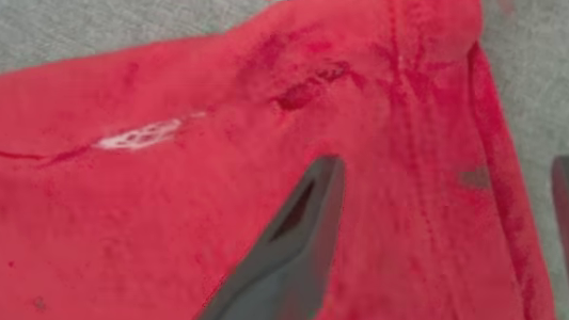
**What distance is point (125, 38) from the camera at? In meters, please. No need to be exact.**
approx. 0.14 m

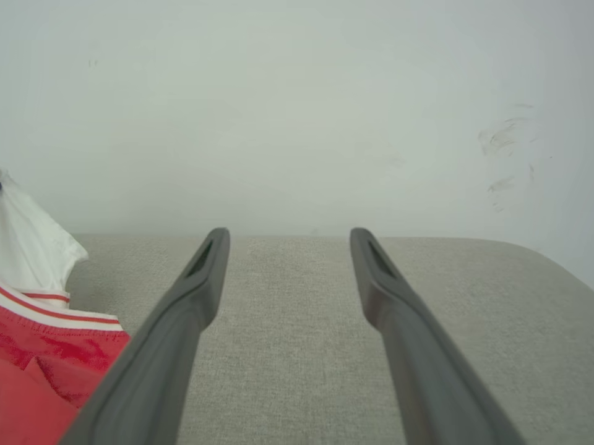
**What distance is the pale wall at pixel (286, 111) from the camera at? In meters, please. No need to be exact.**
approx. 0.54 m

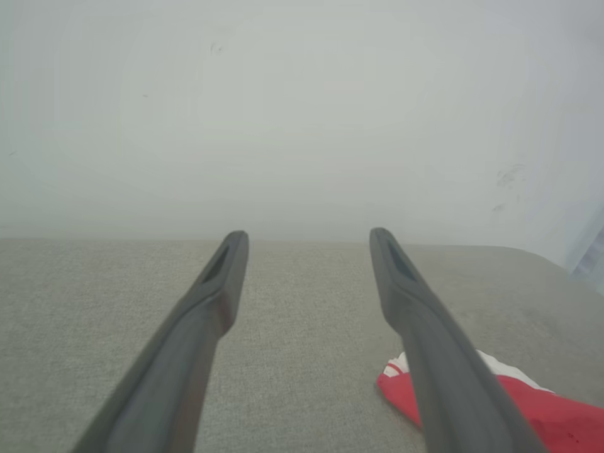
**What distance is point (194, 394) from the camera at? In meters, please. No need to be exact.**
approx. 0.07 m

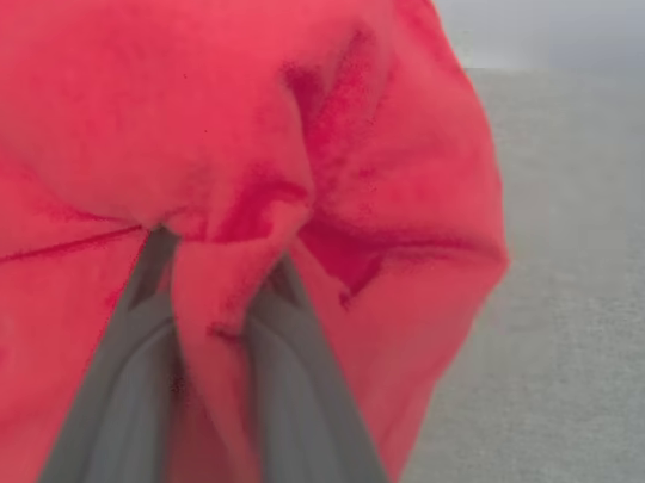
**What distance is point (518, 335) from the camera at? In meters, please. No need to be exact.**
approx. 0.29 m

